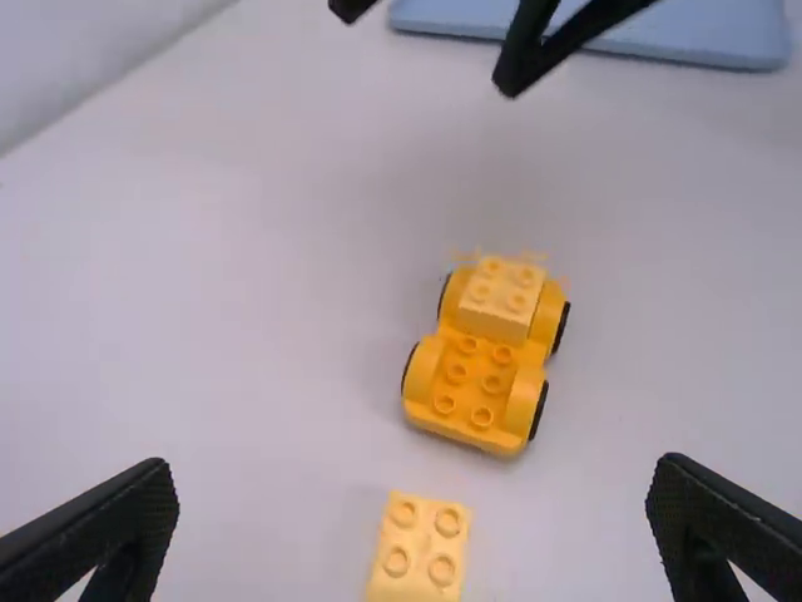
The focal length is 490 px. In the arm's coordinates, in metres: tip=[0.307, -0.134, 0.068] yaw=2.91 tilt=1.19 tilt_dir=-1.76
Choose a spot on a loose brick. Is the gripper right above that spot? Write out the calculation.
Loose brick: pixel (419, 553)
Spot straight below the gripper: (439, 585)
Error right in the image ≈ -0.007 m
Error up in the image ≈ 0.011 m
Image right, in the arm's axes = (cos(yaw), sin(yaw)) = (cos(2.91), sin(2.91)) = (-0.973, 0.230)
Image up, in the arm's axes = (-sin(yaw), cos(yaw)) = (-0.230, -0.973)
Move = error right × image right + error up × image up = -0.007 × (-0.973, 0.230) + 0.011 × (-0.230, -0.973) = (0.004, -0.012) m
Goal = tip + move = (0.307, -0.134) + (0.004, -0.012) = (0.311, -0.146) m
Length of the move = √(0.004² + (-0.012)²) = 0.013 m
Lined up (within 0.02 m)? 0.013 < 0.02, so yes
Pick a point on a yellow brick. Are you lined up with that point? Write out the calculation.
Yellow brick: pixel (503, 299)
Spot straight below the gripper: (439, 585)
Error right in the image ≈ 0.032 m
Error up in the image ≈ 0.107 m
Image right, in the arm's axes = (cos(yaw), sin(yaw)) = (cos(2.91), sin(2.91)) = (-0.973, 0.230)
Image up, in the arm's axes = (-sin(yaw), cos(yaw)) = (-0.230, -0.973)
Move = error right × image right + error up × image up = 0.032 × (-0.973, 0.230) + 0.107 × (-0.230, -0.973) = (-0.056, -0.097) m
Goal = tip + move = (0.307, -0.134) + (-0.056, -0.097) = (0.251, -0.231) m
Length of the move = √((-0.056)² + (-0.097)²) = 0.112 m
Lined up (within 0.02 m)? 0.112 ≥ 0.02, so no
